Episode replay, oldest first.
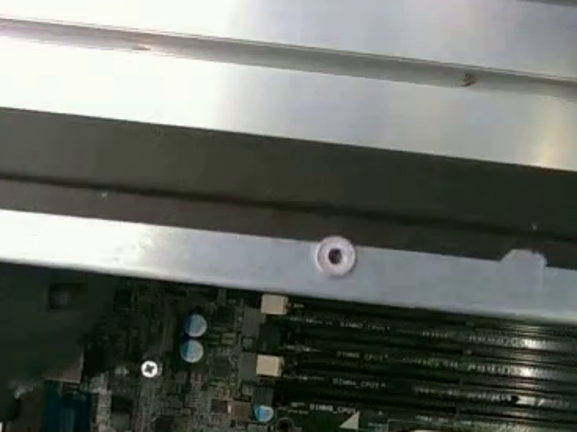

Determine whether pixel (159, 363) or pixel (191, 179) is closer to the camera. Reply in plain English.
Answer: The nearer to the camera, of pixel (159, 363) and pixel (191, 179), is pixel (191, 179).
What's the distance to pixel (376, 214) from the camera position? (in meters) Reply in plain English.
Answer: The z-distance from the camera to pixel (376, 214) is 0.075 m.
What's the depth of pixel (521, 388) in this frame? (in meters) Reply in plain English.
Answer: The estimated depth of pixel (521, 388) from the camera is 0.219 m.
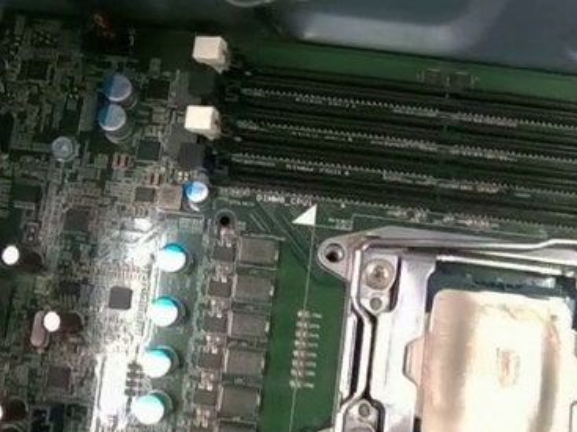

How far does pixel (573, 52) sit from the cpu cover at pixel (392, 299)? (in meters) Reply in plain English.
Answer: Between the cpu cover at pixel (392, 299) and pixel (573, 52), the distance is 0.089 m.
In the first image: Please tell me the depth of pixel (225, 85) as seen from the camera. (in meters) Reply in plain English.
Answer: Looking through the camera, pixel (225, 85) is about 0.256 m away.
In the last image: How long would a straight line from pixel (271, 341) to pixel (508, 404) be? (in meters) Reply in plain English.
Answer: The estimated distance from pixel (508, 404) to pixel (271, 341) is 0.066 m.
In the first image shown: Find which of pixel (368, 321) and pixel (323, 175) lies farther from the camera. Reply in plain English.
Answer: When pixel (368, 321) and pixel (323, 175) are compared by camera distance, the farther is pixel (368, 321).
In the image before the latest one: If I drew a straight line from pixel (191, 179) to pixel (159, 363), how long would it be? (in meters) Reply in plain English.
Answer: The direct distance between pixel (191, 179) and pixel (159, 363) works out to 0.158 m.
